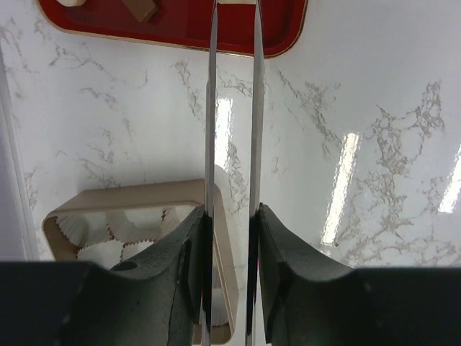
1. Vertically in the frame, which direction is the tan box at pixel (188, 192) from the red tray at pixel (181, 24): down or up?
down
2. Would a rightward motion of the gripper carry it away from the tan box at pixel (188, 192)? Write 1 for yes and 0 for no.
1
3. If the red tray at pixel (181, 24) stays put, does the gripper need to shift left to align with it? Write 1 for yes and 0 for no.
1
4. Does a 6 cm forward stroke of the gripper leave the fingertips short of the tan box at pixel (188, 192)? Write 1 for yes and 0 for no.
1
